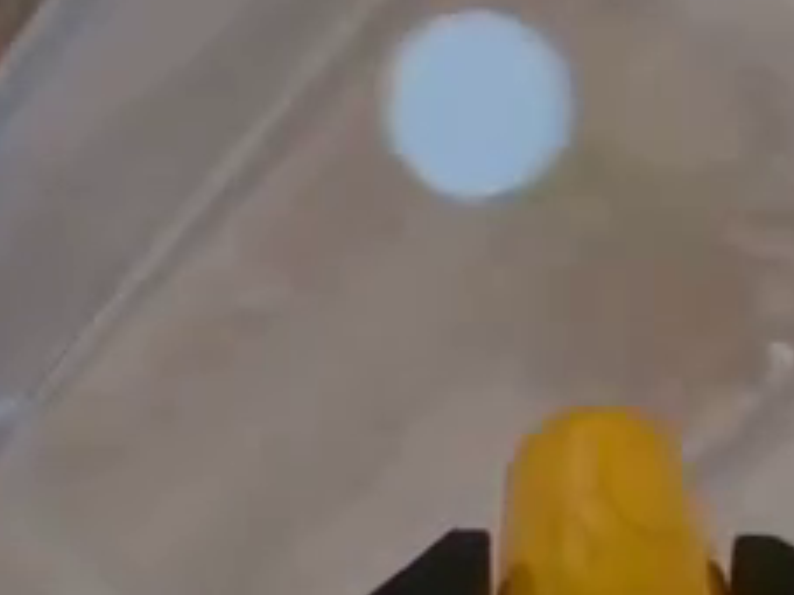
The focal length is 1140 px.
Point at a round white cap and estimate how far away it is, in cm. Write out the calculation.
Position in the image: (480, 89)
Opposite edges: (386, 105), (571, 105)
Apparent size = 571 - 386 = 185 px
True size ~ 2.7 cm
Distance = focal length * true size / apparent size = 1140 * 2.7 / 185 = 16.6 cm
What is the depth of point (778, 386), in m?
0.23
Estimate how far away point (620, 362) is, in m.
0.23
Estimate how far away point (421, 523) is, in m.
0.24
